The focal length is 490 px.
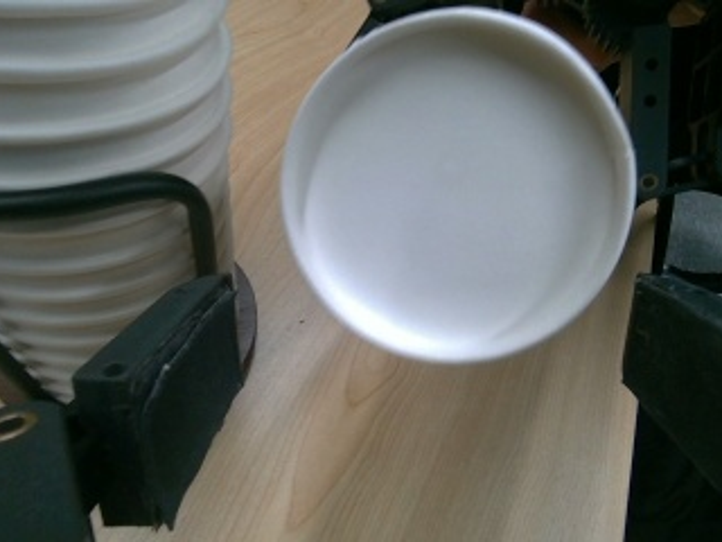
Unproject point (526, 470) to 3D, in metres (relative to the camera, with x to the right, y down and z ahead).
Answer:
(0.073, 0.088, 0.213)

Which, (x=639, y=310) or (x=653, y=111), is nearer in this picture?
(x=639, y=310)

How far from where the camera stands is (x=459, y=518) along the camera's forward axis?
0.20 metres

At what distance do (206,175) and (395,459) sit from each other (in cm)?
14.0

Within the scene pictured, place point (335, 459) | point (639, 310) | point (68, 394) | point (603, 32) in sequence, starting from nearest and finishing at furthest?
1. point (639, 310)
2. point (603, 32)
3. point (68, 394)
4. point (335, 459)

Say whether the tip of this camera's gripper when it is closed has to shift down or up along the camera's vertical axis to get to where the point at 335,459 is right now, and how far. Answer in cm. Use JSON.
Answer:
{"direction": "down", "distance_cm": 7.2}

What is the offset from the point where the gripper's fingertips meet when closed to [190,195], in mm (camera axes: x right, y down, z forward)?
(-56, -25, 9)

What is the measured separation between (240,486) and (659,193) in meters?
0.18

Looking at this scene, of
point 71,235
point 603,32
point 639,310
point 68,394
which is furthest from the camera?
point 68,394

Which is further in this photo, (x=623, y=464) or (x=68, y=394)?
(x=623, y=464)

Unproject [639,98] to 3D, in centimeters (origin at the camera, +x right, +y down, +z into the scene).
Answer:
(7.7, -4.8, 13.1)

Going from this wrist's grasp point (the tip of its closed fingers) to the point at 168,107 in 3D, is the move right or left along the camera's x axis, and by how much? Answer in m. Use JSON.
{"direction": "left", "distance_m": 0.057}

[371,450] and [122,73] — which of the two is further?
[371,450]

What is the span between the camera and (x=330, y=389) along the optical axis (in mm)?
221

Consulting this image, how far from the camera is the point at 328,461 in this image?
0.20 meters

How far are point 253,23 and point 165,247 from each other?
13.40 inches

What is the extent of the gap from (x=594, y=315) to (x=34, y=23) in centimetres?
27.7

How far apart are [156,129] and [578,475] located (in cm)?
21.6

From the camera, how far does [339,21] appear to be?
0.44m

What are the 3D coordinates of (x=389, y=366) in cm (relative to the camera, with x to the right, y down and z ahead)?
(1.4, 4.6, 23.3)

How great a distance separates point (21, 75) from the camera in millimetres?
87

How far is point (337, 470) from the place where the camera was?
0.20 metres

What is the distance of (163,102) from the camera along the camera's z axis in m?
0.11

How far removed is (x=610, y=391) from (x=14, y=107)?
0.859ft

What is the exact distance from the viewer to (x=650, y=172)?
132 millimetres

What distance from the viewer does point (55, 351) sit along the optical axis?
0.15 metres

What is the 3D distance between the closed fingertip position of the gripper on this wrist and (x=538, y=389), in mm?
155
